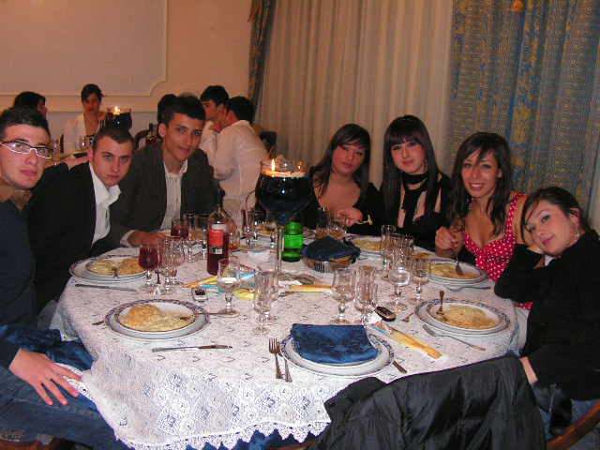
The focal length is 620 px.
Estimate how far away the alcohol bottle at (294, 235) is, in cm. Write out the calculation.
Edges: (296, 215), (294, 262)
Real size ≈ 17.9 cm
Apparent size = √((296 − 294)² + (262 − 215)²) = 47 px
Distance = focal length × real size ÷ apparent size = 620 × 17.9 ÷ 47 = 236.1 cm
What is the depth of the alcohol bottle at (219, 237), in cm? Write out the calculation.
Edges: (217, 209), (217, 274)
Real size ≈ 21.9 cm
Apparent size = 274 − 209 = 65 px
Distance = focal length × real size ÷ apparent size = 620 × 21.9 ÷ 65 = 208.9 cm
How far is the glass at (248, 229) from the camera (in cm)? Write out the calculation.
Edges: (248, 209), (248, 249)
Real size ≈ 16.0 cm
Apparent size = 249 − 209 = 40 px
Distance = focal length × real size ÷ apparent size = 620 × 16.0 ÷ 40 = 248.0 cm
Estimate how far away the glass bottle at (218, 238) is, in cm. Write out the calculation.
Edges: (217, 210), (217, 274)
Real size ≈ 21.8 cm
Apparent size = 274 − 210 = 64 px
Distance = focal length × real size ÷ apparent size = 620 × 21.8 ÷ 64 = 211.2 cm
